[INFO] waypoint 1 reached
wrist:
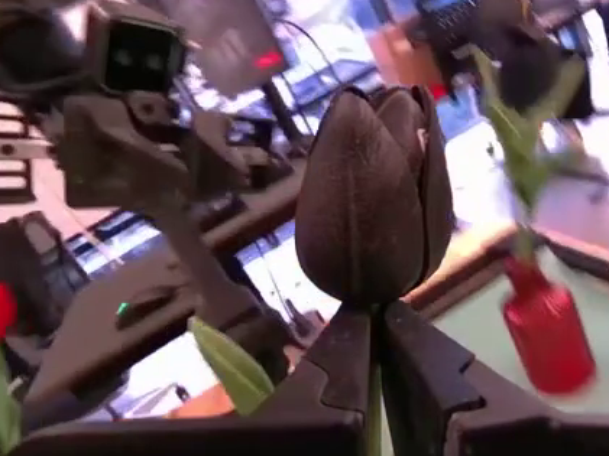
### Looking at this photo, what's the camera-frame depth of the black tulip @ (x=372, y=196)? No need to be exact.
It's 90 mm away.

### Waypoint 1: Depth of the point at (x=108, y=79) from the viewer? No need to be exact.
286 mm from the camera.

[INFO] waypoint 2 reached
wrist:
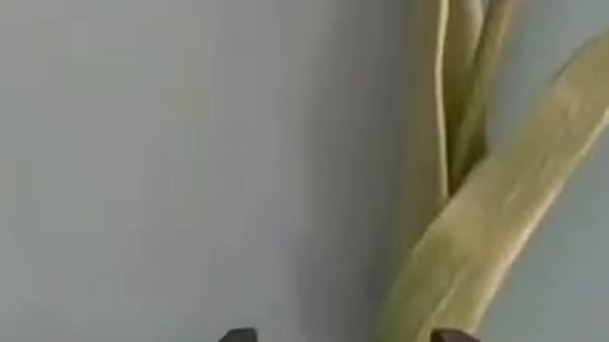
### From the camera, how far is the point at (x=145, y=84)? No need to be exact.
Close to 143 mm.

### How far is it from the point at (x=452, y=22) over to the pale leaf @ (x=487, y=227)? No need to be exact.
Close to 38 mm.

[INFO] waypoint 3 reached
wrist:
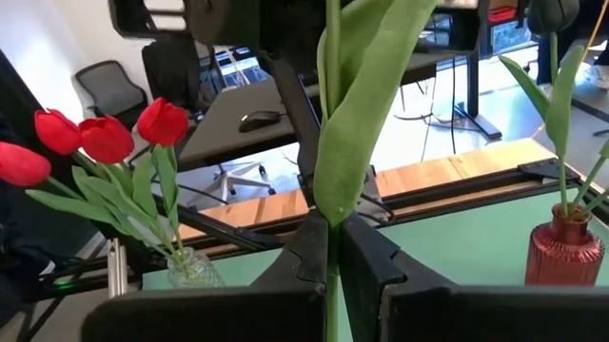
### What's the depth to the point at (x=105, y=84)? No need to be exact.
The camera is 3099 mm from the point at (x=105, y=84).

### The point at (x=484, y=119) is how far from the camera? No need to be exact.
Maybe 2330 mm.

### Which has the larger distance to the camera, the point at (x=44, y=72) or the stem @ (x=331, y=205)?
My answer is the point at (x=44, y=72).

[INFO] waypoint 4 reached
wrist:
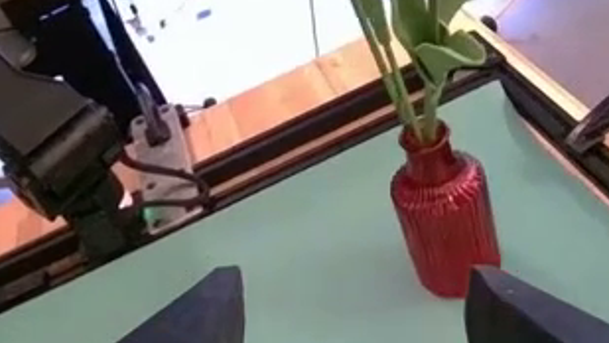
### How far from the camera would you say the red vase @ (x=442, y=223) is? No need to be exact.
Around 386 mm.

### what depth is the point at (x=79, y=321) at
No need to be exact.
Roughly 518 mm.

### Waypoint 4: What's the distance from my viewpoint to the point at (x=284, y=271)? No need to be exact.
Roughly 494 mm.

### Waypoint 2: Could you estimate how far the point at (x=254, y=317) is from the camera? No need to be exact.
Around 143 mm.

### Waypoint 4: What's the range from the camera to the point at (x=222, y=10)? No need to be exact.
2843 mm, roughly.

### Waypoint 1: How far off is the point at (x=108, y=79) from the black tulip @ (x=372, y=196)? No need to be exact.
My estimate is 248 mm.

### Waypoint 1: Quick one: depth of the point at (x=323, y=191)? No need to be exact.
Estimated at 95 mm.

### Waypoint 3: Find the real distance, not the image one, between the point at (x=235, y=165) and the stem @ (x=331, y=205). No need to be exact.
Roughly 2552 mm.

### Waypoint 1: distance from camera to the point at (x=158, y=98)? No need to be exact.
Looks like 298 mm.

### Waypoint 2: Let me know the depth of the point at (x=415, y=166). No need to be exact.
Around 135 mm.

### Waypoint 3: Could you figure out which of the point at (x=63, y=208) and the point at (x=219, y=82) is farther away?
The point at (x=219, y=82) is the more distant one.

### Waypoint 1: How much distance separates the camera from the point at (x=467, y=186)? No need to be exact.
I'd estimate 2924 mm.

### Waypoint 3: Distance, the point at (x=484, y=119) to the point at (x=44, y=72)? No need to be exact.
Just about 3724 mm.

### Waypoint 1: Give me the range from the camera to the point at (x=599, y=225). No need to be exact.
Estimated at 2008 mm.

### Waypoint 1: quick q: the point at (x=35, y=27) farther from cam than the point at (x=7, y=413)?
No.

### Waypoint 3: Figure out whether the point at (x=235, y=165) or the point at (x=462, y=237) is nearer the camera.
The nearer one is the point at (x=462, y=237).

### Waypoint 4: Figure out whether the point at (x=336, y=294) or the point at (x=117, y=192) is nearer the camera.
The point at (x=336, y=294) is in front.

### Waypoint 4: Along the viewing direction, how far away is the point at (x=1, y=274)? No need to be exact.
Estimated at 590 mm.

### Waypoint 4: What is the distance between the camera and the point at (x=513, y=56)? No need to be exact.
Looks like 594 mm.

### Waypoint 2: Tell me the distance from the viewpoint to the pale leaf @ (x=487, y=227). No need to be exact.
I'd say 129 mm.

